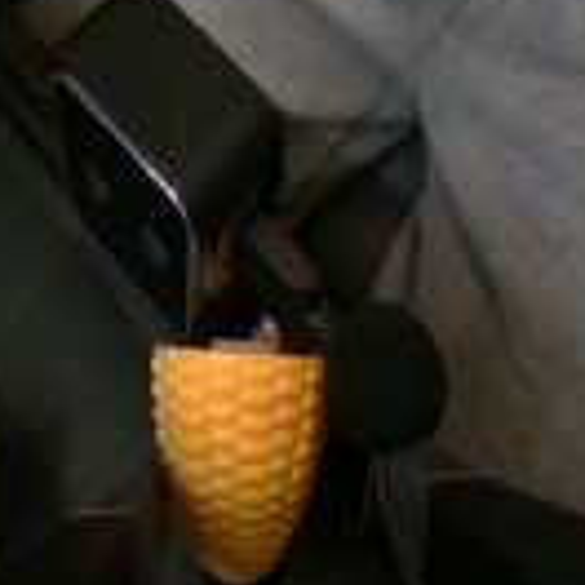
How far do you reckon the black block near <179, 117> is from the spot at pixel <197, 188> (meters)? Just about 0.013 meters.
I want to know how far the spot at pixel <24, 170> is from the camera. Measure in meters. 0.195 meters from the camera.
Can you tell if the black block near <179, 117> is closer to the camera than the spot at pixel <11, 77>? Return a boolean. true
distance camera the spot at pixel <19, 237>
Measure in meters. I'd say 0.190 meters.
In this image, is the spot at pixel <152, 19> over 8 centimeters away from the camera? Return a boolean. true
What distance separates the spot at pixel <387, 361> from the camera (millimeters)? Estimated at 144 millimeters.
